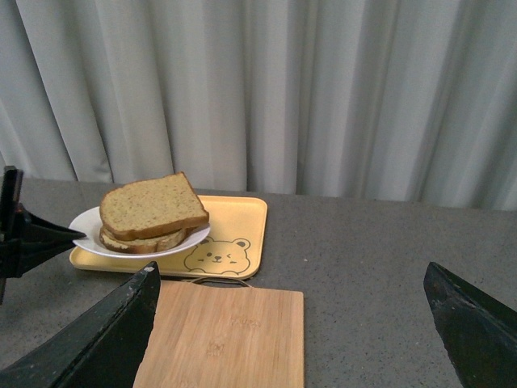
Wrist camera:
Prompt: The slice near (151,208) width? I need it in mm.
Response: 141 mm

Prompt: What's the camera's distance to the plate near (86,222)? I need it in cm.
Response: 49.3 cm

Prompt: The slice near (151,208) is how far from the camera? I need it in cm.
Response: 48.0 cm

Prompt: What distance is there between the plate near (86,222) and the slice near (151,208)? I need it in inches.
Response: 4.2 in

